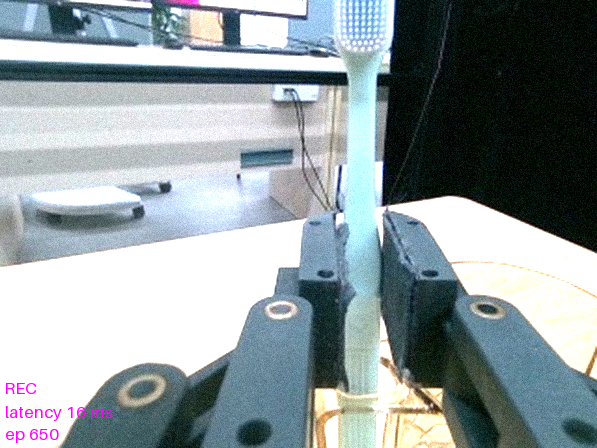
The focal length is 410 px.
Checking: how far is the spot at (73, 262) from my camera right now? ~34.7 centimetres
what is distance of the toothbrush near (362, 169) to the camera ~10.3 centimetres
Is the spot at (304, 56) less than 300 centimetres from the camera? Yep
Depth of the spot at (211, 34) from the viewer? ~168.0 centimetres
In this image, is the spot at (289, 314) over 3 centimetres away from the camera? Yep
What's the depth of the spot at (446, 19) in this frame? ~120.6 centimetres
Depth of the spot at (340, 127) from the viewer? ~154.1 centimetres
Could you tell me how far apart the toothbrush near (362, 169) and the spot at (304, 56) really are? ~150.0 centimetres
